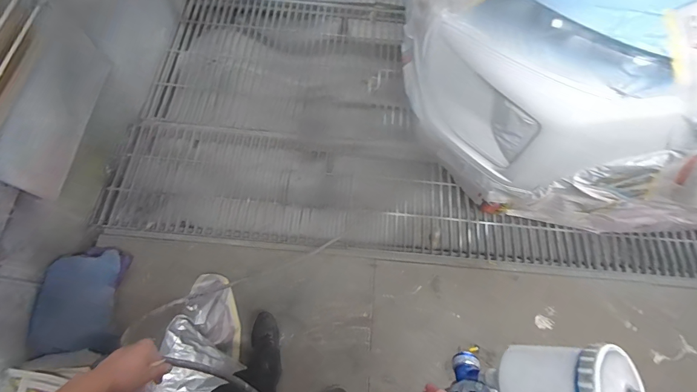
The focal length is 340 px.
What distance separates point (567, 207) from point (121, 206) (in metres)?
2.009

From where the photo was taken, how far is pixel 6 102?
1.101m

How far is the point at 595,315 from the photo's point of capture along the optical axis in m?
1.528

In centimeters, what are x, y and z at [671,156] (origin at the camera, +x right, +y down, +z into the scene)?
(91.1, -11.2, 96.0)

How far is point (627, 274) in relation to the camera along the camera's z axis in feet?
5.345

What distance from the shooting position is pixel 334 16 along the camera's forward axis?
7.059ft

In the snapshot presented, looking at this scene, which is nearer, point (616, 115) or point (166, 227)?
point (616, 115)

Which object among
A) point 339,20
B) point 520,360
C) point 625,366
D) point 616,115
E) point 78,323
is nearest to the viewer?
point 625,366

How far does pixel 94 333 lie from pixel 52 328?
5.59 inches

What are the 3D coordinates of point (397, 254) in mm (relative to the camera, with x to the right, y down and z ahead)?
(224, 265, 1545)

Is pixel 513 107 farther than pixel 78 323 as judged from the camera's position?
No

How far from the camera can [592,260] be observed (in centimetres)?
164.2

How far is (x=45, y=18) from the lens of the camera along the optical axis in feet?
3.868

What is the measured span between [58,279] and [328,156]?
1249mm

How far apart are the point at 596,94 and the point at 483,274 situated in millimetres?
861

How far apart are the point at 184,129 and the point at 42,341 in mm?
1061

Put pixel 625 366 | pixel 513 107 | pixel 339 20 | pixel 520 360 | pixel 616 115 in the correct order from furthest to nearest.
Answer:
pixel 339 20 → pixel 513 107 → pixel 616 115 → pixel 520 360 → pixel 625 366

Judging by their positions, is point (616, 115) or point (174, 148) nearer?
point (616, 115)

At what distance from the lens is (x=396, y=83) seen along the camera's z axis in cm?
192.1

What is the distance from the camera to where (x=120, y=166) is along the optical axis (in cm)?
167.9

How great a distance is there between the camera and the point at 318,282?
58.66 inches

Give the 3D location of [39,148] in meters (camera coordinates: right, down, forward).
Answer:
(-1.105, -0.170, 1.219)

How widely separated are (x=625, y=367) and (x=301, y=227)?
1.380 m
